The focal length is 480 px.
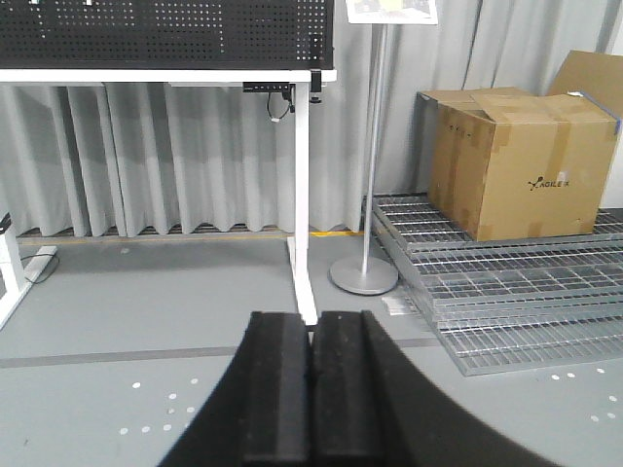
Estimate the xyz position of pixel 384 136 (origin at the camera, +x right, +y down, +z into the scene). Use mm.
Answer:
(351, -395, 2311)

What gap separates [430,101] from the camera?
7.475ft

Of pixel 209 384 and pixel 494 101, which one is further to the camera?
pixel 494 101

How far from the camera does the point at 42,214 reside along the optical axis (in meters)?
2.13

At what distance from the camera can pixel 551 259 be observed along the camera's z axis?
1.85 metres

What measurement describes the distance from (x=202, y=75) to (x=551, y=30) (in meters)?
1.63

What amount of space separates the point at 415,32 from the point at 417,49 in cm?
8.8

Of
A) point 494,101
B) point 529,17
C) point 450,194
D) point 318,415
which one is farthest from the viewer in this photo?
point 529,17

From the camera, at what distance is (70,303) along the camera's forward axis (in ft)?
5.79

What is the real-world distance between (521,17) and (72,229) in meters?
2.24

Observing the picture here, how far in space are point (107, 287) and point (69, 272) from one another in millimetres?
214

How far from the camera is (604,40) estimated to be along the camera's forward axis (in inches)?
83.63

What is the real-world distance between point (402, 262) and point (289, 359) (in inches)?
71.52

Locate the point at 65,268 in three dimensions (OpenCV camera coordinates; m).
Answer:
(-1.001, 0.200, 1.993)

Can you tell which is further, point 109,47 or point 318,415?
point 109,47

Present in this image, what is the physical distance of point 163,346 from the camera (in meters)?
1.55

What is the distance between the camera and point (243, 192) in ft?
7.32

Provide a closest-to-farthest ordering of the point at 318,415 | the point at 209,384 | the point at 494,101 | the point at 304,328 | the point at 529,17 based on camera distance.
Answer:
the point at 318,415 → the point at 304,328 → the point at 209,384 → the point at 494,101 → the point at 529,17

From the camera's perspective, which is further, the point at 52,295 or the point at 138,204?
the point at 138,204

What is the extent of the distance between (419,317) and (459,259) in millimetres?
283

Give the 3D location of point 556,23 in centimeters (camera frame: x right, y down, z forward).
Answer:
(105.2, -83.8, 208.4)

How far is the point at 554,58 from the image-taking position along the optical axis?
2.15m

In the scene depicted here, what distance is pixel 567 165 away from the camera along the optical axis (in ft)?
5.70
